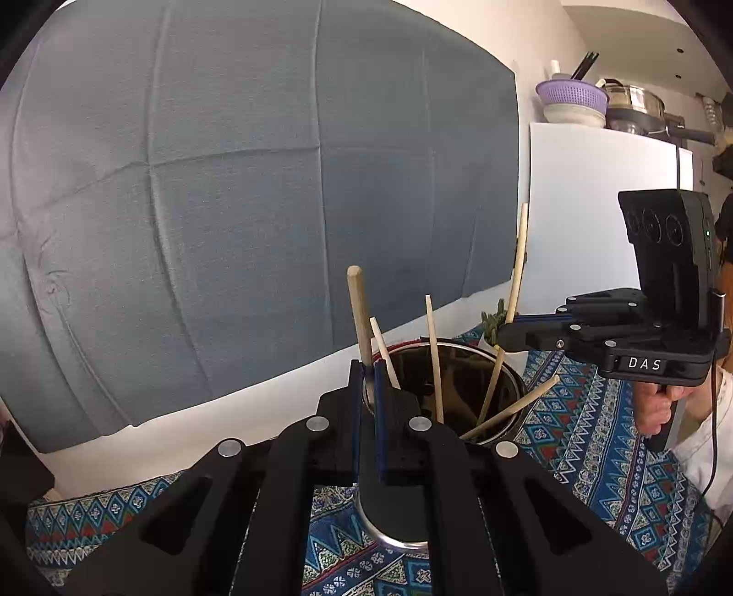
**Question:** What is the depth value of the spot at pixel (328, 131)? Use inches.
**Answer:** About 12.4 inches from the camera.

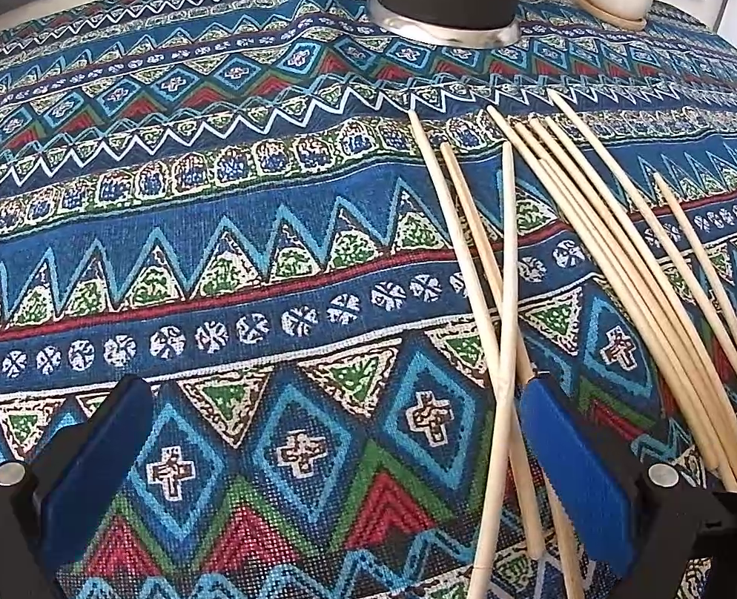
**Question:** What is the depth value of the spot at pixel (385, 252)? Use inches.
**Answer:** About 6.3 inches from the camera.

